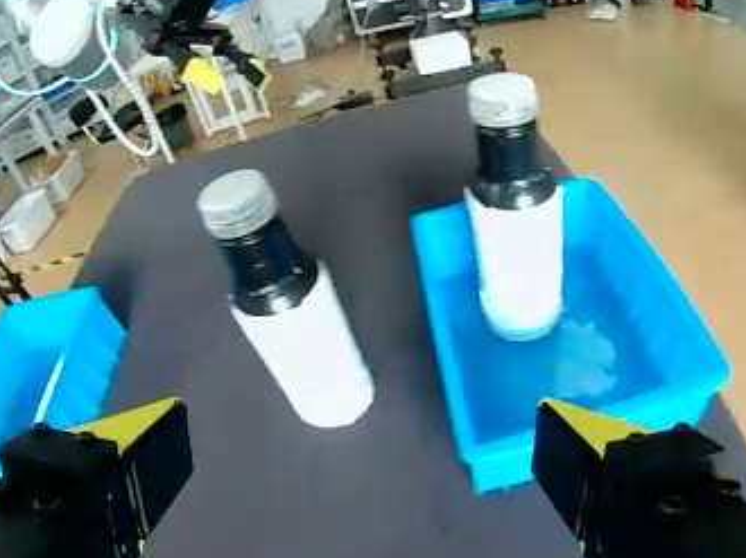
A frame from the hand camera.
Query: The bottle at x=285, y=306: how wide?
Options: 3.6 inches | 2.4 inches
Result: 2.4 inches
